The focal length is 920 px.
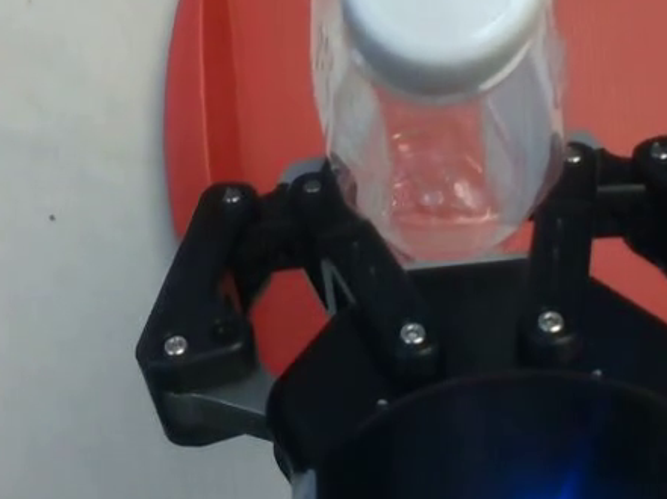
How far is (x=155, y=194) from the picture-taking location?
19.72 inches

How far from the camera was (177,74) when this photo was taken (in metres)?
0.47

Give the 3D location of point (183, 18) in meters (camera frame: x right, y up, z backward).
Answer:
(-0.077, 0.119, -0.477)

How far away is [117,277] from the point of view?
1.644 feet

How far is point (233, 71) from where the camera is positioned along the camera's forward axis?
1.627ft

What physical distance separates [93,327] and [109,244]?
0.05 metres

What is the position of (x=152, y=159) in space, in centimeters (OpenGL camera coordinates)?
(-9.9, 4.9, -50.1)

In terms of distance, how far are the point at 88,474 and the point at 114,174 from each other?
0.16 metres

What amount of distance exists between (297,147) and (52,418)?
199 mm

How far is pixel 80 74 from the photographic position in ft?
1.65

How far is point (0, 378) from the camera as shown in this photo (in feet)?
1.65

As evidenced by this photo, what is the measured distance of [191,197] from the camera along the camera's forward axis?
47.3 centimetres

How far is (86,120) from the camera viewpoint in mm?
502

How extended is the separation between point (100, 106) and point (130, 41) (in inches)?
1.53

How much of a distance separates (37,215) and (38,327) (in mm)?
61

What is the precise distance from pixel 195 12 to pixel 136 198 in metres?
0.10

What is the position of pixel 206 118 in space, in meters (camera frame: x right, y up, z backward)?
(-0.066, 0.068, -0.474)

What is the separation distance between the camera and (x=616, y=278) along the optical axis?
1.638 feet
